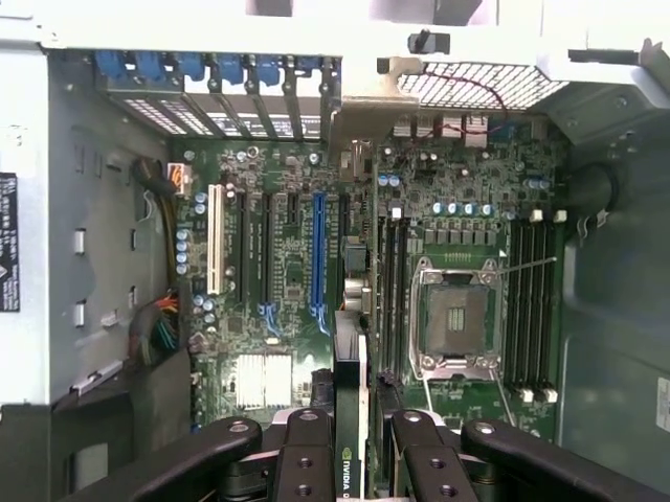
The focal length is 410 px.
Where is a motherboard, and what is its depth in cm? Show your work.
Position in the image: (431, 237)
Edge pixels: (177, 265), (559, 282)
Span in the image = √((559 - 177)² + (282 - 265)²) = 382 px
Actual span ≈ 31.6 cm
Depth = focal length × actual span / span in the image = 410 × 31.6 / 382 = 33.9 cm
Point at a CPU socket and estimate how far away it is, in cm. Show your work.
Position in the image: (454, 303)
Edge pixels: (453, 376), (455, 269)
Span in the image = √((455 - 453)² + (376 - 269)²) = 107 px
Actual span ≈ 8.8 cm
Depth = focal length × actual span / span in the image = 410 × 8.8 / 107 = 33.7 cm
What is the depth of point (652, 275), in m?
0.25
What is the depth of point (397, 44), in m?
0.18
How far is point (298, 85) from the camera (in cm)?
22.6
